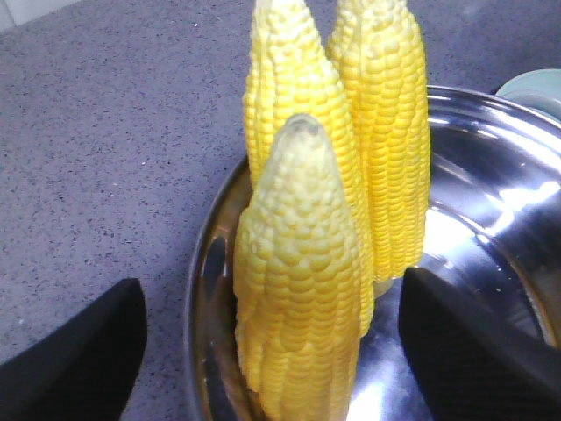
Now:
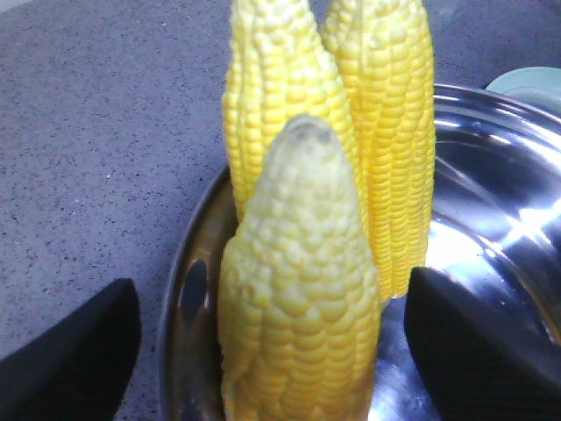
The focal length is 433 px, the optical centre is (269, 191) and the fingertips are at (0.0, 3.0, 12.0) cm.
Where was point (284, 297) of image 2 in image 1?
[282, 251]
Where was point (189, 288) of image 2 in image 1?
[211, 260]
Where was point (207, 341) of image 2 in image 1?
[225, 301]
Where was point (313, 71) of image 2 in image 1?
[317, 77]
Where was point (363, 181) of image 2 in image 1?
[363, 170]
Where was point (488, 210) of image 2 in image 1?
[481, 199]
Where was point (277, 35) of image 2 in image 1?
[287, 48]
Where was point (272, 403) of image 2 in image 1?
[273, 337]
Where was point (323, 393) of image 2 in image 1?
[312, 330]
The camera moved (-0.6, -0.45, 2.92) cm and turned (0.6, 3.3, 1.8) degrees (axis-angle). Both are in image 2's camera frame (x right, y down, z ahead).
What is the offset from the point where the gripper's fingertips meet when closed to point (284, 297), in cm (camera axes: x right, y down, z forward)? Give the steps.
Match in image 1: (282, 251)
Lens distortion: small
Corrected for the turn = (282, 251) rotated by (-0.6, -3.3, -1.8) degrees = (259, 256)
Parallax in y = 256 - 297 = -41 px
Pixels from centre = 256 - 191 = 65 px
Depth = (focal length × move down - pixels from centre × move ahead) / parallax = (433 × (-0.45) - 65 × 2.92) / (-41) = (-194.85 - 189.8) / (-41) = -384.65 / (-41) = 9.4 cm
Right of the camera = (x - centre x) × depth / focal length = (284 - 269) × 9.4 / 433 = 0.3 cm
Down from the camera = (y - centre y) × depth / focal length = (297 - 191) × 9.4 / 433 = 2.3 cm
Offset = (right, down, depth) - fingertips = (0.3, 2.3, 9.4) - (0.0, 3.0, 12.0) = (0.3, -0.7, -2.6) cm
Between the fingers? maybe
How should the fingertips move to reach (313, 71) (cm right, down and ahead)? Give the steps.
Match in image 1: (317, 77)
Lens distortion: small
Corrected for the turn = (317, 77) rotated by (-0.6, -3.3, -1.8) degrees = (288, 81)
Parallax in x = 288 - 313 = -25 px
Pixels from centre = 288 - 269 = 19 px
Depth = (focal length × move right - pixels from centre × move ahead) / parallax = (433 × (-0.6) - 19 × 2.92) / (-25) = (-259.8 - 55.48) / (-25) = -315.28 / (-25) = 12.6 cm
Right of the camera = (x - centre x) × depth / focal length = (313 - 269) × 12.6 / 433 = 1.3 cm
Down from the camera = (y - centre y) × depth / focal length = (71 - 191) × 12.6 / 433 = -3.5 cm
Offset = (right, down, depth) - fingertips = (1.3, -3.5, 12.6) - (0.0, 3.0, 12.0) = (1.3, -6.5, 0.6) cm
Between the fingers? no
